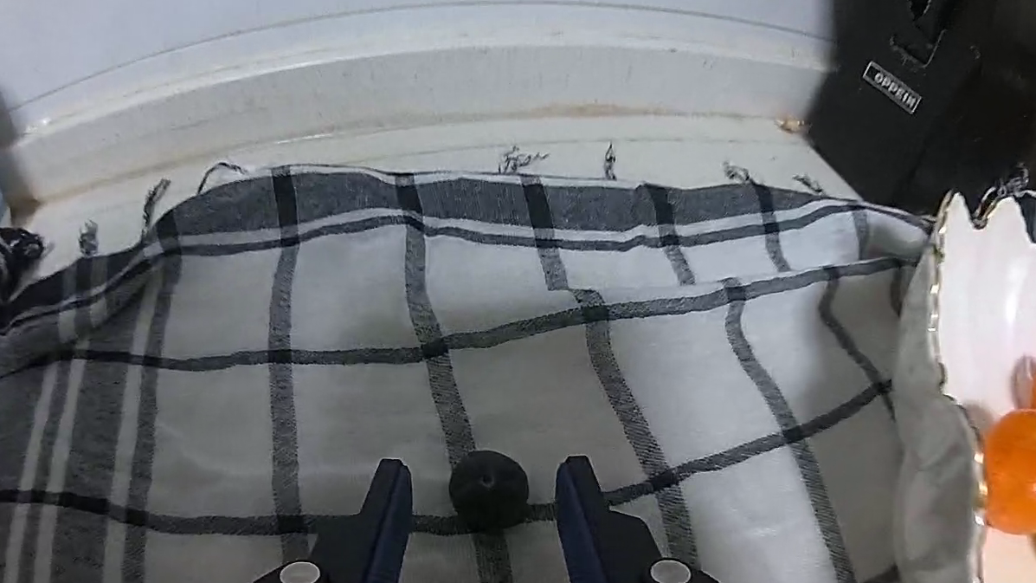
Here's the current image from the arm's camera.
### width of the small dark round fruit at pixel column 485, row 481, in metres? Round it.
Roughly 0.02 metres

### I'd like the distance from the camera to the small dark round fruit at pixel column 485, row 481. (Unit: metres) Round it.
Roughly 0.14 metres

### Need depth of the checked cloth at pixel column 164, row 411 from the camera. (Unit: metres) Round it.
Roughly 0.16 metres

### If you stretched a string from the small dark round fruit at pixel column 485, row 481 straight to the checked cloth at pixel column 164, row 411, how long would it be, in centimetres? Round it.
Roughly 11 centimetres

